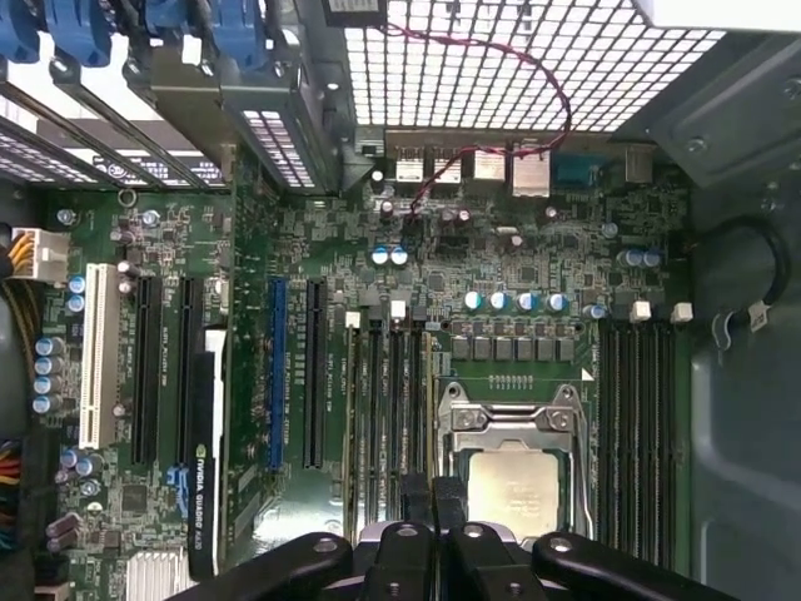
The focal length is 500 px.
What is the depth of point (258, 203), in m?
0.200
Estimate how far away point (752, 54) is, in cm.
14.5
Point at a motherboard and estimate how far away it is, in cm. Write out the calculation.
Pixel: (295, 351)
Edge pixels: (39, 386), (688, 358)
Size in the image = √((688 - 39)² + (386 - 358)²) = 650 px
Actual size ≈ 31.5 cm
Distance = focal length × actual size / size in the image = 500 × 31.5 / 650 = 24.2 cm
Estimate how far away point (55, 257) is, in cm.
22.9
